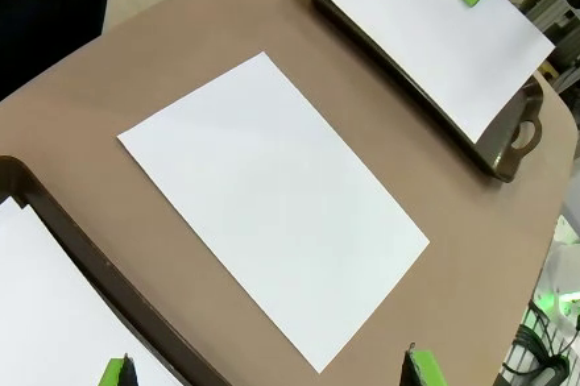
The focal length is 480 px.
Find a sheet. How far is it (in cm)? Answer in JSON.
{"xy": [245, 158], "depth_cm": 48.0}
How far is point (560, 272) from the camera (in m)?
0.767
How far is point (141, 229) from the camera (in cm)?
41.8
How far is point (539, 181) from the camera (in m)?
0.660
